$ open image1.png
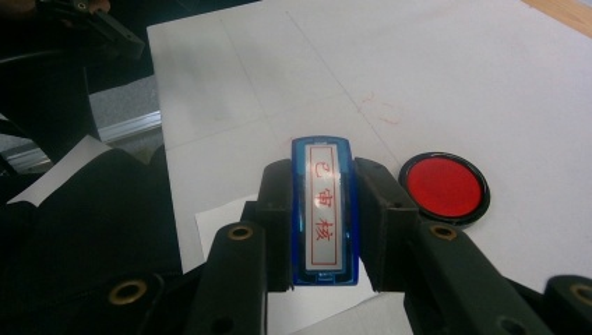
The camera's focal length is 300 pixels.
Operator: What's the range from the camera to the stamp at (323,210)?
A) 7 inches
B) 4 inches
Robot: B
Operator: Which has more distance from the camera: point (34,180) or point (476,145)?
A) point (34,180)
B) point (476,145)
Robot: A
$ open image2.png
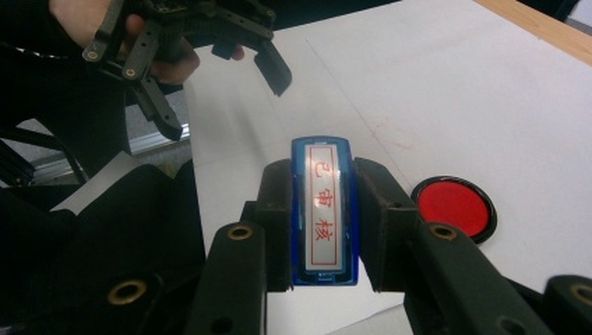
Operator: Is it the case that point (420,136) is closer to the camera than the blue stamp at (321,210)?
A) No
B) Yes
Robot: A
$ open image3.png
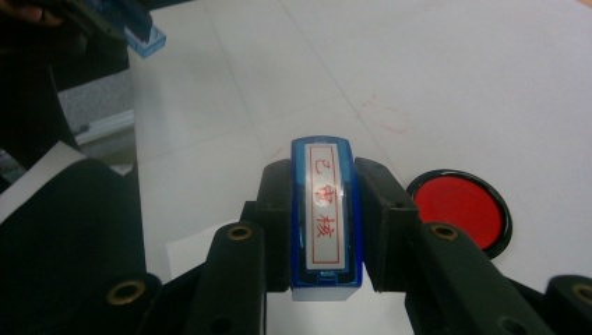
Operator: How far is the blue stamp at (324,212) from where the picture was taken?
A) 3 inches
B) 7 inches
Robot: A
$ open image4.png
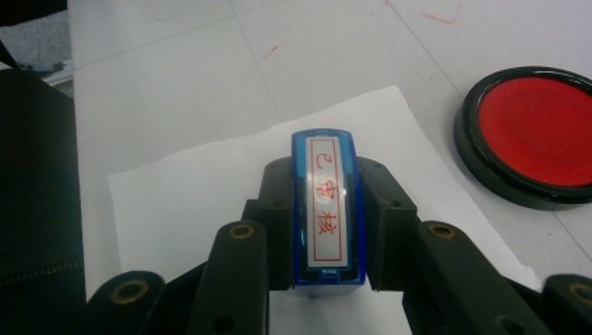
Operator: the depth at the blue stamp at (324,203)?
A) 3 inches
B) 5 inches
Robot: A
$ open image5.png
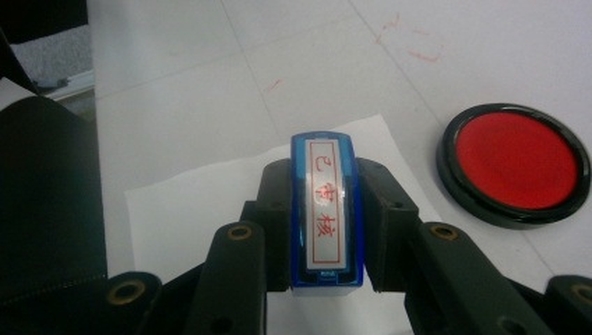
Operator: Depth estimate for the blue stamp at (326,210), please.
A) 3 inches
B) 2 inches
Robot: A
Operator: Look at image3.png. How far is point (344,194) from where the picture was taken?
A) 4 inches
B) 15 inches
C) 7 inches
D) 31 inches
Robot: A
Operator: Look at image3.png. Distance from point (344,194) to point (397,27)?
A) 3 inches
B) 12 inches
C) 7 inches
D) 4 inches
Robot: B
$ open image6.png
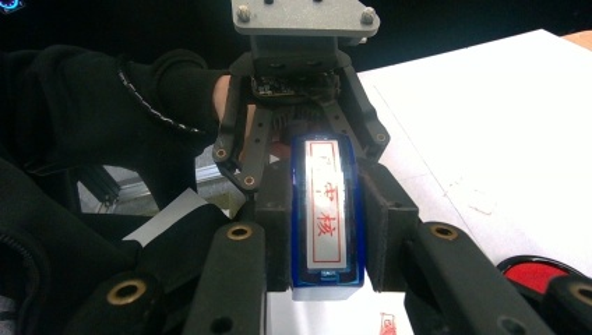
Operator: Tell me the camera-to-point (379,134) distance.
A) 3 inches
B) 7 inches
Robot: B
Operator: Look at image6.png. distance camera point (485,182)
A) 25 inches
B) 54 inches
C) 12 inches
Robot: C
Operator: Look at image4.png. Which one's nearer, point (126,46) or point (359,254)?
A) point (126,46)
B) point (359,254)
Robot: B
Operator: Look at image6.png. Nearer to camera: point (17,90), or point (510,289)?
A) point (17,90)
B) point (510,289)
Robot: B
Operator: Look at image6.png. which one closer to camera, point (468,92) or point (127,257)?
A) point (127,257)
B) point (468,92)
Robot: A
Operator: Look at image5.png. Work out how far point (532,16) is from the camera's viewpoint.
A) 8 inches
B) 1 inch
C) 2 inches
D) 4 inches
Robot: A
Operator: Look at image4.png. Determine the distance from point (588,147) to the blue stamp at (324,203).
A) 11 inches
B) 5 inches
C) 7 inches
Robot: B
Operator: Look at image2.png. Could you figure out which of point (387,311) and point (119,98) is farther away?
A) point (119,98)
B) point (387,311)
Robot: A
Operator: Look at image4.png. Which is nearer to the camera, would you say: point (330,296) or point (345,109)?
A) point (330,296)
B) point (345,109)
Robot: A
